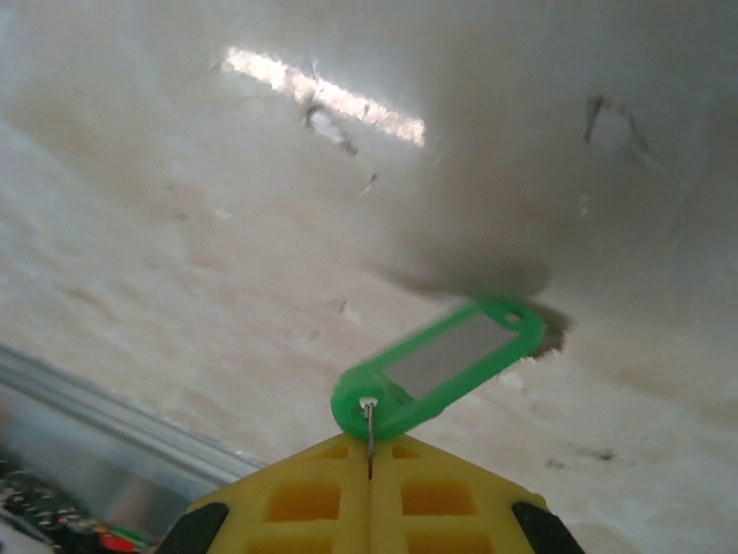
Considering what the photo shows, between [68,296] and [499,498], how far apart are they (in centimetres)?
18.3

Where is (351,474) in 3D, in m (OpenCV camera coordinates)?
(-0.003, 0.031, 0.072)

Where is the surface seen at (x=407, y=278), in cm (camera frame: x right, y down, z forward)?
(0.9, -0.1, 11.2)

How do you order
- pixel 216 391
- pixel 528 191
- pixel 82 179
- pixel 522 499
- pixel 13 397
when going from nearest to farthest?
pixel 522 499 → pixel 528 191 → pixel 82 179 → pixel 216 391 → pixel 13 397

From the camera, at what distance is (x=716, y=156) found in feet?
0.234

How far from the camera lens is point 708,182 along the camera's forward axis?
2.92 inches

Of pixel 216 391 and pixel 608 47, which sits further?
pixel 216 391

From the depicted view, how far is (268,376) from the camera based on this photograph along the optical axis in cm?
17.0

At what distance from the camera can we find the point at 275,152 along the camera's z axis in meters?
0.100

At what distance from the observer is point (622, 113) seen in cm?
7.2

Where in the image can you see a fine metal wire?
[369,431]

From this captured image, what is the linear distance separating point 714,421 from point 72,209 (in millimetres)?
188

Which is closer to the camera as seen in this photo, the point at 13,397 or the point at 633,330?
the point at 633,330

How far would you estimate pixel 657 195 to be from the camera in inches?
3.09

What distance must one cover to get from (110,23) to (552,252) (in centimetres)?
10.2

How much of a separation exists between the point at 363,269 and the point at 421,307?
0.018m

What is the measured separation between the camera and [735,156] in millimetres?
70

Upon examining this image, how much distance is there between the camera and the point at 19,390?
299 mm
